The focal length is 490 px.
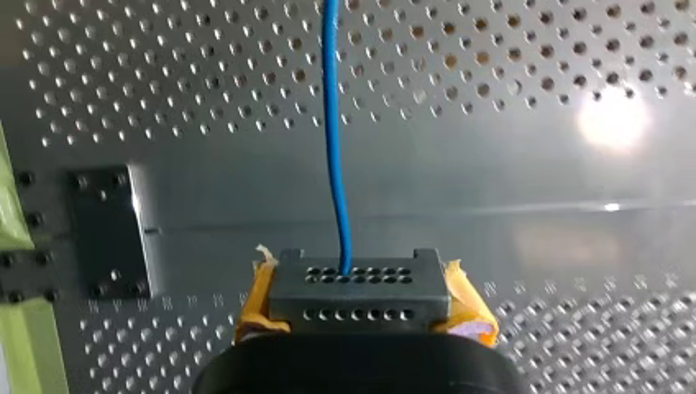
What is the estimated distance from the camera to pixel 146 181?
0.358m

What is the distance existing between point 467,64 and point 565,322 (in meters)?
0.191

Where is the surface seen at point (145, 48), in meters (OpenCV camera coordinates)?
(-0.140, -0.111, 0.338)

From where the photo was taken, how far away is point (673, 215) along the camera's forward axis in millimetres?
327

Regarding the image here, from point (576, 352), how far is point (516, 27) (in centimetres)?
22.7

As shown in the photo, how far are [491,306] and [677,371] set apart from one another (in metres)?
0.138

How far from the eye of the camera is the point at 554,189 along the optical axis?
332mm

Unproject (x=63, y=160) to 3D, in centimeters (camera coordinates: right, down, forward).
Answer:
(-20.9, -3.7, 36.1)

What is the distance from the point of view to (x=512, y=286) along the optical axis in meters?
0.348

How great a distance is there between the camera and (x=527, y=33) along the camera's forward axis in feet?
1.029

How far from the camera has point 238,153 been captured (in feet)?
1.140

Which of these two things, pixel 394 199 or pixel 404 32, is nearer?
pixel 404 32

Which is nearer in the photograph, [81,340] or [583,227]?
[583,227]

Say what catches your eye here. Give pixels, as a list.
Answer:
- cable (332, 123)

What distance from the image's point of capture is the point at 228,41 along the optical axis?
0.332 metres

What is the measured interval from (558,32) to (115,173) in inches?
12.34

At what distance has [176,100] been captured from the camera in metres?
0.346

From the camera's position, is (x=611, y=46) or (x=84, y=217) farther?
(x=84, y=217)
